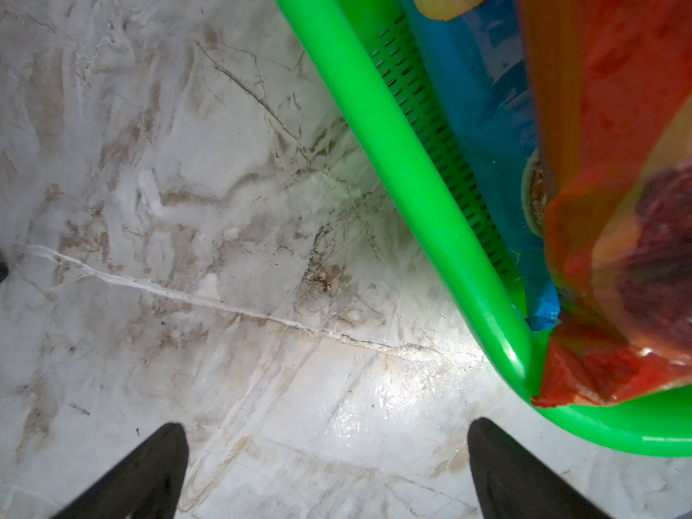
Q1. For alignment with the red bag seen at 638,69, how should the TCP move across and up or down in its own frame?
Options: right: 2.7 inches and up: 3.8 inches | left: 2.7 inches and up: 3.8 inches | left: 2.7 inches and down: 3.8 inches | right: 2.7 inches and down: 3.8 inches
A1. right: 2.7 inches and up: 3.8 inches

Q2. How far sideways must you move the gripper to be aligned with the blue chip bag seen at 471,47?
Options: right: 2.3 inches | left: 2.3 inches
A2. right: 2.3 inches

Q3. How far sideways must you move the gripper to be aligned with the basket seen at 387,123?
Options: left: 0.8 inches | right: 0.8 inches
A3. right: 0.8 inches

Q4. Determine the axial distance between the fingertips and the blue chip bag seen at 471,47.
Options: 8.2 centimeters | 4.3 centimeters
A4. 8.2 centimeters

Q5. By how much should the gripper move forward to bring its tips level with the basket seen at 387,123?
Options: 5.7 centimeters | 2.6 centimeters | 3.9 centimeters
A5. 3.9 centimeters

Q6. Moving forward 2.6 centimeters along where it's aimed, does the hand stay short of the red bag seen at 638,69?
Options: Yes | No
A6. No

